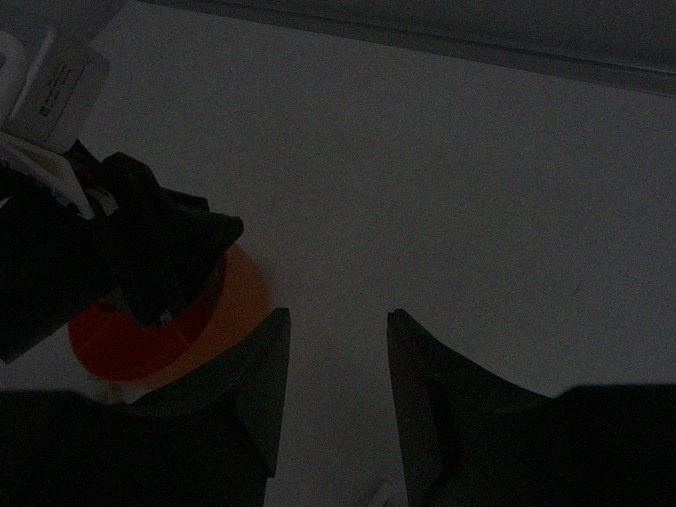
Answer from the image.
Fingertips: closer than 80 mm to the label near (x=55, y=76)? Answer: no
